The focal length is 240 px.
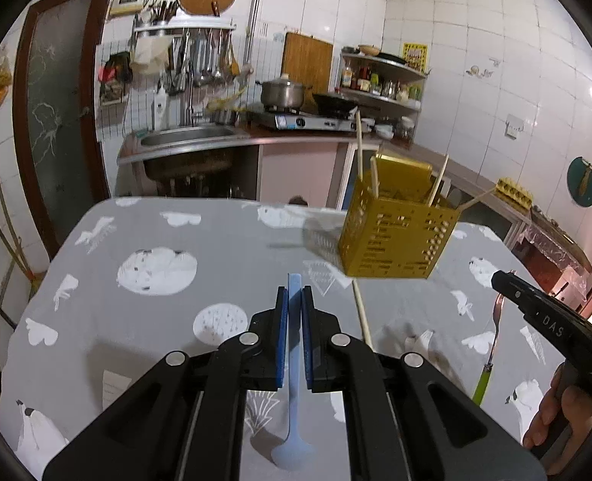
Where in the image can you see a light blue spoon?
(292,412)

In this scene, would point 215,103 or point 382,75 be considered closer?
point 215,103

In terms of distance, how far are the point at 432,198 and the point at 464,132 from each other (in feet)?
5.563

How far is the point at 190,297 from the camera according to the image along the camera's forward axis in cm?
26.2

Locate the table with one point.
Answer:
[160,230]

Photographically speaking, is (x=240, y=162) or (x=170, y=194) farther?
(x=170, y=194)

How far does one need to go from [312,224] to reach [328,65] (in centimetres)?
170.5

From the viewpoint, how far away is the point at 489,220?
3.326 ft

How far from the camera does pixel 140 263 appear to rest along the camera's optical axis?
284 mm

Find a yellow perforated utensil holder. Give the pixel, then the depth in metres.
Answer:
(389, 241), 0.302 metres

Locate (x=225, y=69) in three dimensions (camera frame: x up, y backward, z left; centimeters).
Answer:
(100.8, -107.9, 41.6)

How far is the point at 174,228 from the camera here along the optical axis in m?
0.360

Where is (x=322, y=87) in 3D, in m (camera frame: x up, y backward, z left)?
(1.192, -1.551, -0.213)

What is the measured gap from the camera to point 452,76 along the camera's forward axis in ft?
4.020

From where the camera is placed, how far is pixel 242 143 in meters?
0.922

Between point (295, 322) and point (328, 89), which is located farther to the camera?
point (328, 89)

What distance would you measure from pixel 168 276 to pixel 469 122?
2.058 metres

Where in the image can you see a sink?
(187, 136)

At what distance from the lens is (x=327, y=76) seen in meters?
1.516

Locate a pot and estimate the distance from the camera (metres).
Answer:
[282,92], 1.079 metres

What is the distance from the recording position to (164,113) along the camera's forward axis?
40.79 inches

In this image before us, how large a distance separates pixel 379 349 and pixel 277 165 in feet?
3.470
